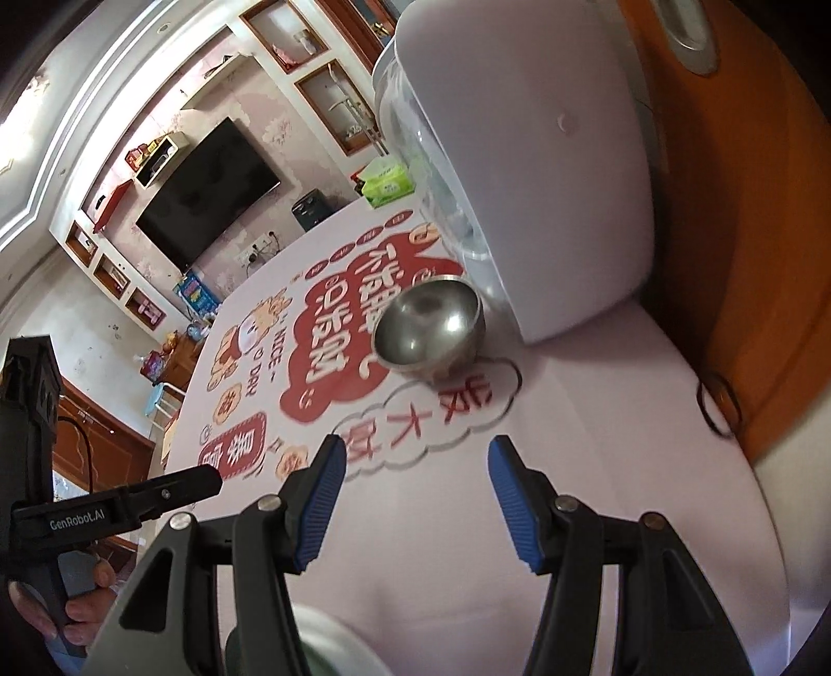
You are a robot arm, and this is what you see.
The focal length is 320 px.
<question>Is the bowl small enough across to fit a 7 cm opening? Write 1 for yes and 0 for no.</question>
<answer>0</answer>
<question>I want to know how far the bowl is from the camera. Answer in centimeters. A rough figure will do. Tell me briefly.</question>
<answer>Estimated at 31 cm.</answer>
